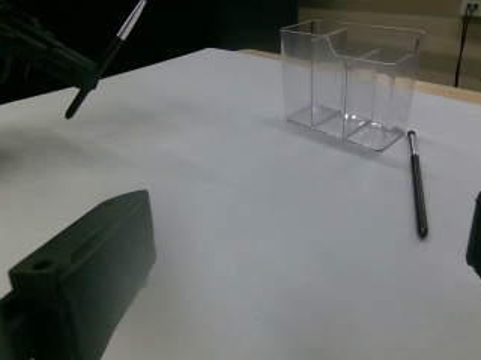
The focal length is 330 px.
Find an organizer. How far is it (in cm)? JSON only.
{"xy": [350, 62], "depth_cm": 28.7}
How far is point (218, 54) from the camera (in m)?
0.64
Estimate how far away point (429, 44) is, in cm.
139.1
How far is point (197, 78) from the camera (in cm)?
53.0
